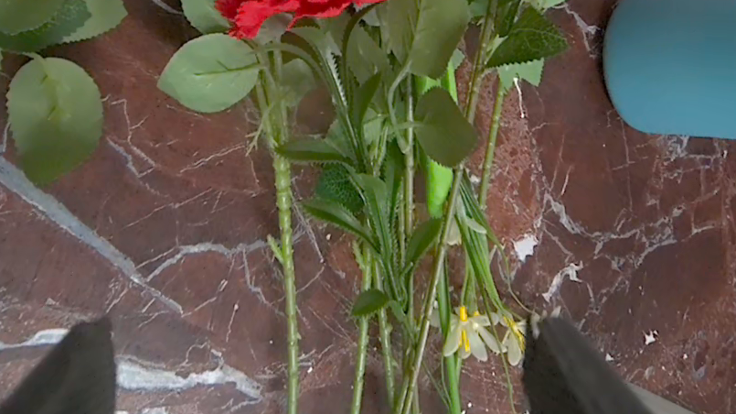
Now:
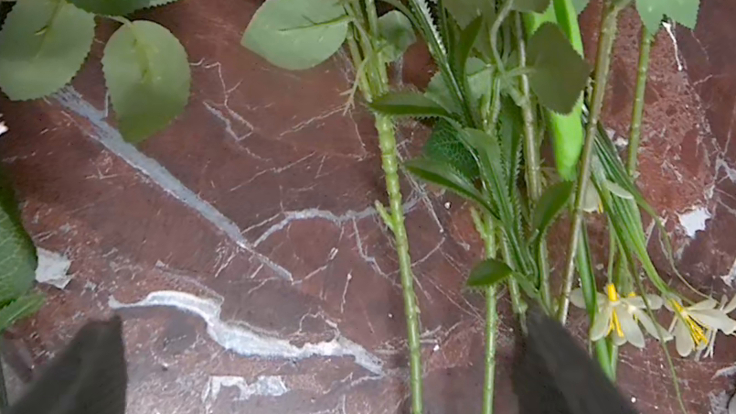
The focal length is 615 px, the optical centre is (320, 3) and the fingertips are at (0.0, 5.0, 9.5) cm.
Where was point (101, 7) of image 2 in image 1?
[16, 44]
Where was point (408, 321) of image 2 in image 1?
[289, 346]
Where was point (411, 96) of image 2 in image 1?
[313, 142]
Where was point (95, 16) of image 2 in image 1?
[3, 50]
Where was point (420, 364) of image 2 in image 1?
[296, 386]
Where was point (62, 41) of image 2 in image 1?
out of view
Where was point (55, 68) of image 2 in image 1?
out of view
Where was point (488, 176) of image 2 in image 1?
[372, 214]
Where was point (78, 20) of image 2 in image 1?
out of view
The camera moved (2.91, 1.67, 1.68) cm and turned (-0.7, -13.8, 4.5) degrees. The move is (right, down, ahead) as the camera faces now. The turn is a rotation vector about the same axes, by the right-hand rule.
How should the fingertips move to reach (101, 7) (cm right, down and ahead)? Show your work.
In image 1: (16, 44)
Lens distortion: small
With the camera's turn undone = (16, 44) rotated by (0.7, 13.8, -4.5) degrees = (187, 50)
Shift in x = 187 - 101 = 86 px
Pixels from centre = 187 - 320 = -133 px
Depth = (focal length * move right - pixels from centre * move ahead) / shift = (615 * 2.91 - (-133) * 1.68) / 86 = (1789.65 - (-223.44)) / 86 = 2013.09 / 86 = 23.4 cm
Right of the camera = (x - centre x) * depth / focal length = (101 - 320) * 23.4 / 615 = -8.3 cm
Down from the camera = (y - centre y) * depth / focal length = (7 - 3) * 23.4 / 615 = 0.2 cm
From the fingertips = (right, down, depth) - fingertips = (-8.3, 0.2, 23.4) - (0.0, 5.0, 9.5) = (-8.3, -4.8, 13.9) cm
Between the fingers? no
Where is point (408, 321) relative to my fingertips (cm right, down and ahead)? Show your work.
In image 1: (289, 346)
Lens distortion: small
With the camera's turn undone = (289, 346) rotated by (0.7, 13.8, -4.5) degrees = (466, 339)
Shift in x = 466 - 408 = 58 px
Pixels from centre = 466 - 320 = 146 px
Depth = (focal length * move right - pixels from centre * move ahead) / shift = (615 * 2.91 - 146 * 1.68) / 58 = (1789.65 - 245.28) / 58 = 1544.37 / 58 = 26.6 cm
Right of the camera: about 3.8 cm
Down from the camera: about 12.9 cm
From the fingertips = (right, down, depth) - fingertips = (3.8, 12.9, 26.6) - (0.0, 5.0, 9.5) = (3.8, 7.9, 17.1) cm
Between the fingers? no
